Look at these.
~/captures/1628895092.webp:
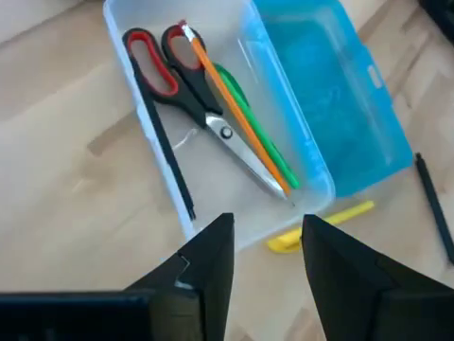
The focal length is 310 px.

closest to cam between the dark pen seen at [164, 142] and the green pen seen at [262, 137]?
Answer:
the dark pen
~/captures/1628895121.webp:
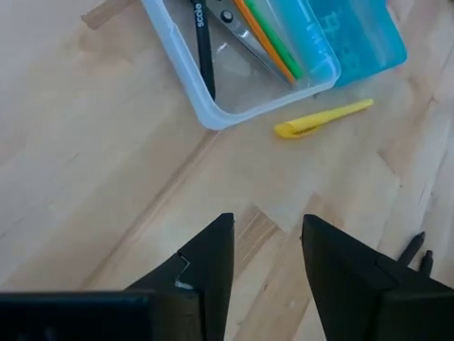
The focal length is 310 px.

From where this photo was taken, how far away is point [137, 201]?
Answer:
around 8.0 inches
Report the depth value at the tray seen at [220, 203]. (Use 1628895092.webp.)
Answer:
around 10.2 inches
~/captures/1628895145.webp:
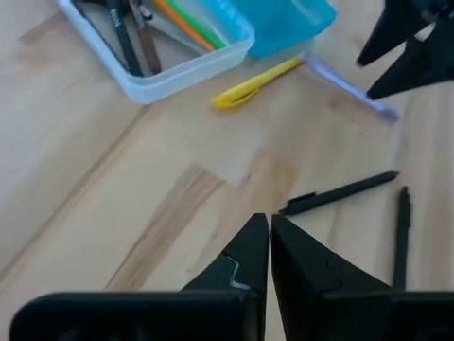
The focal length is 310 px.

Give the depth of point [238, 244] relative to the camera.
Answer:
around 3.1 inches
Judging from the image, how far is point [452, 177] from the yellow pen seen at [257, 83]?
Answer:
around 9.7 inches
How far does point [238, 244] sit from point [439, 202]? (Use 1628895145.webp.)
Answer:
around 12.6 inches
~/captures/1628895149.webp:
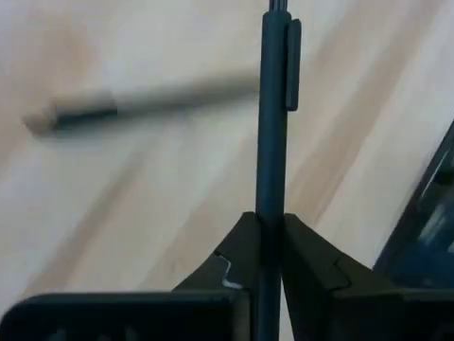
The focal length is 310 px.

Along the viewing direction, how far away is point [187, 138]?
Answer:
around 7.1 inches
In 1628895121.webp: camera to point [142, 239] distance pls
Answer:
around 7.8 inches
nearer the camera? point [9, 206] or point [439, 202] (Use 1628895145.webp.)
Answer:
point [9, 206]
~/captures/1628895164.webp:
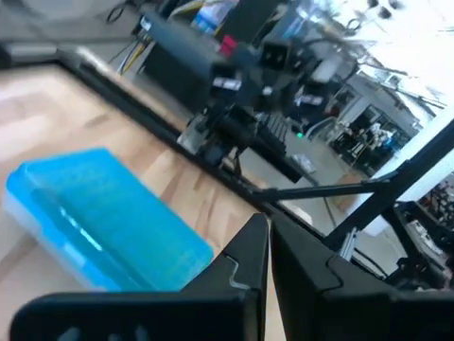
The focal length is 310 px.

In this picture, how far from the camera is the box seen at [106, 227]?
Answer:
around 11.7 inches
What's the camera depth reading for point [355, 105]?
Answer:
around 170.7 inches
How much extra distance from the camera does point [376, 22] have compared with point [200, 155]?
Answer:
around 131.4 inches
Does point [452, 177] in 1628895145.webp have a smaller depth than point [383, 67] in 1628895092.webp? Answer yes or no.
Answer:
yes
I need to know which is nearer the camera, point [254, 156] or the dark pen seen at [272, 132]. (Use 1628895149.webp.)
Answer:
the dark pen seen at [272, 132]
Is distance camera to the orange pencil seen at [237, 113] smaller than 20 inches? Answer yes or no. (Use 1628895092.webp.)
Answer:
yes
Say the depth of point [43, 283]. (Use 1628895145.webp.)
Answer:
around 7.6 inches
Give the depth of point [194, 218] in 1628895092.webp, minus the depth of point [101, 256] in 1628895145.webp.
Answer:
1.3 inches
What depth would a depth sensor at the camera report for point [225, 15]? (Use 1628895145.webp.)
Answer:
around 12.0 inches
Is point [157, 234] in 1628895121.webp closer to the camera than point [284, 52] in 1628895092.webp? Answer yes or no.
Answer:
yes
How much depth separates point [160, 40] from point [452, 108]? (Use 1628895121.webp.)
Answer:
around 6.8 inches
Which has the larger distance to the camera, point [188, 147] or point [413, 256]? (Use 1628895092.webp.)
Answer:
point [413, 256]
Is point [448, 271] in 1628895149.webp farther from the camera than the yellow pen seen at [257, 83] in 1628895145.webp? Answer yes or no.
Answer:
no
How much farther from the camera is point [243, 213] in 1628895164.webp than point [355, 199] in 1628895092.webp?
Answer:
12.7 inches
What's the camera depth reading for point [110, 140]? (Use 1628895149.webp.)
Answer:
around 6.6 inches
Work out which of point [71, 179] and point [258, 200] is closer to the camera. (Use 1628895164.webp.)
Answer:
point [71, 179]
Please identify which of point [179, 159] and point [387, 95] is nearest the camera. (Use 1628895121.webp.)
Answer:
point [179, 159]
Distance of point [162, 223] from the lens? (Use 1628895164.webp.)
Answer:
around 13.7 inches
